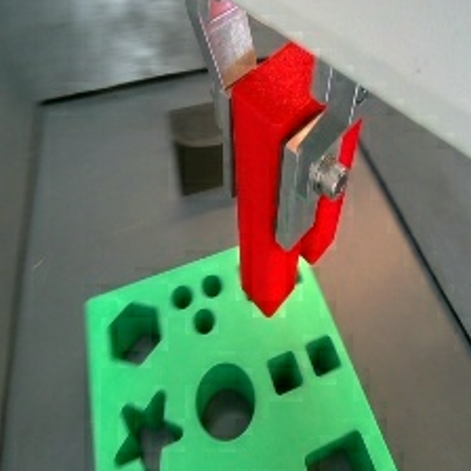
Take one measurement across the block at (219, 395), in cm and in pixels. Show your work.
Real size ≈ 23.8 cm
Edges: (90, 403), (359, 388)
Apparent size = √((359 - 90)² + (403 - 388)²) = 269 px
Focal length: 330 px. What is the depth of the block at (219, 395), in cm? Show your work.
Distance from the camera = focal length × real size / apparent size = 330 × 23.8 / 269 = 29.2 cm
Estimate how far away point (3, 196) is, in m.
0.422
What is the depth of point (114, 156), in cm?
50.4
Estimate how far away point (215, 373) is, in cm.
31.1
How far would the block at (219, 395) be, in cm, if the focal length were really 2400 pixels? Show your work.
Distance from the camera = focal length × real size / apparent size = 2400 × 23.8 / 269 = 212.3 cm
